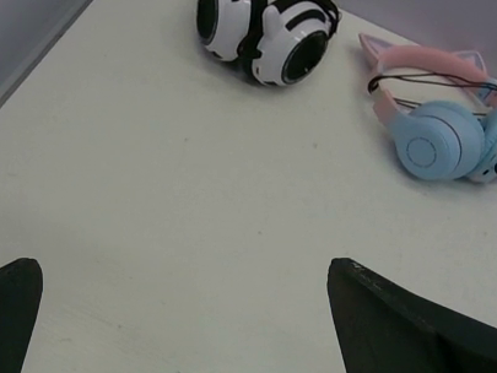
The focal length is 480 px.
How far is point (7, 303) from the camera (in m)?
0.126
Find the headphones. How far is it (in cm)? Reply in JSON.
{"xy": [279, 39], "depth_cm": 47.6}
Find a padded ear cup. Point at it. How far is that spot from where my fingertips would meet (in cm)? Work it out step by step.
Where the fingertips would meet: pixel (183, 267), depth: about 14.9 cm
Padded ear cup: pixel (439, 140), depth: about 47.1 cm
Forward = object depth - fingertip depth = 47.1 - 14.9 = 32.2 cm
Right of the fingertips: about 24.1 cm
Down from the fingertips: about -9.0 cm
Total distance = sqrt(forward^2 + right^2 + down^2) = sqrt(32.2^2 + 24.1^2 + (-9.0)^2) = 41.2 cm
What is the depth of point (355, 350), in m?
0.123
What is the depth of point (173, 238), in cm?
44.3
